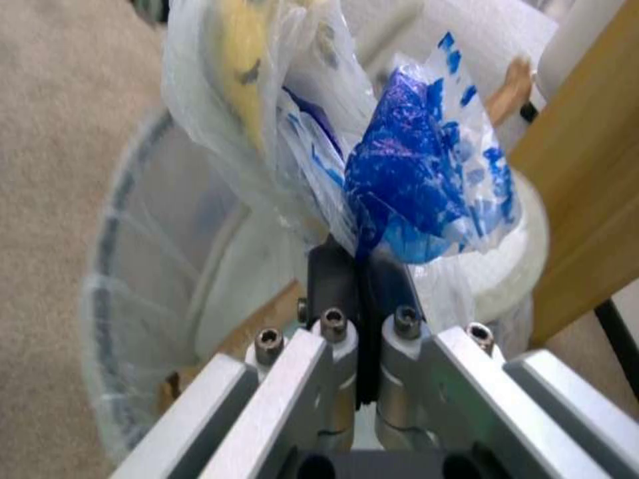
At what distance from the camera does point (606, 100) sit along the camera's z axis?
400 millimetres

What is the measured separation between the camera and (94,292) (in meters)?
0.17

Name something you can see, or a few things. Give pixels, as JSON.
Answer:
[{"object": "crumpled clear plastic bag", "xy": [420, 166]}]
